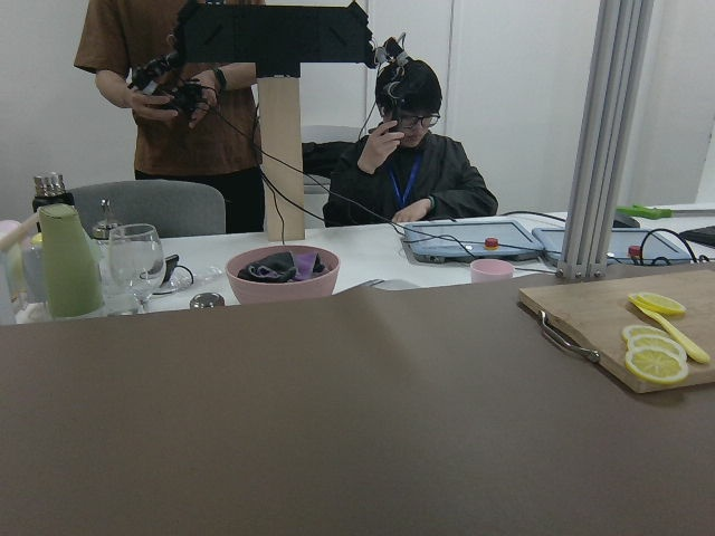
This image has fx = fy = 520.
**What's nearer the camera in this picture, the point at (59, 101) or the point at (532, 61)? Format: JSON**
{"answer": "point at (59, 101)"}

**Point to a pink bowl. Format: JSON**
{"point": [282, 275]}

